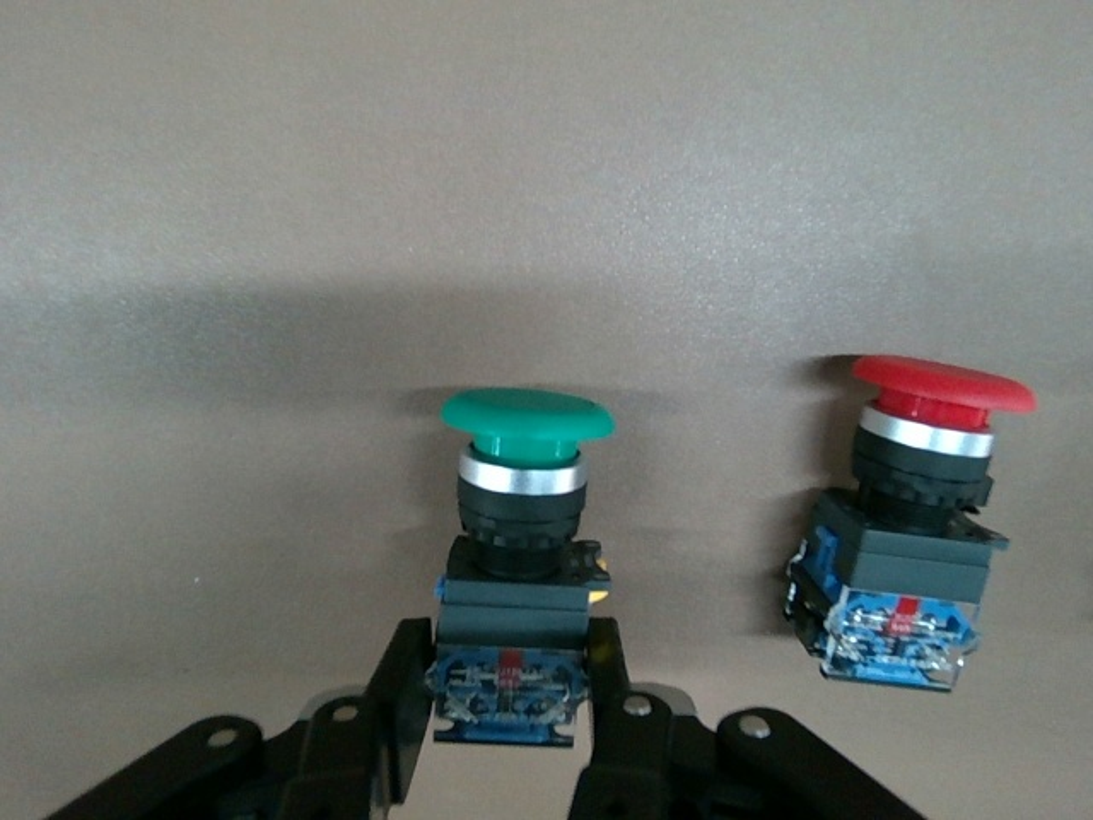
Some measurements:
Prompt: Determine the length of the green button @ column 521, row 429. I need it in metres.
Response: 0.036 m

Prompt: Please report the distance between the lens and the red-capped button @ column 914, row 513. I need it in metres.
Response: 0.153 m

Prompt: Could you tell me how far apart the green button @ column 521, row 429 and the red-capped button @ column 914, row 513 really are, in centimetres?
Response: 9.4 cm

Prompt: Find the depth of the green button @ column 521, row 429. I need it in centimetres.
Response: 13.9 cm

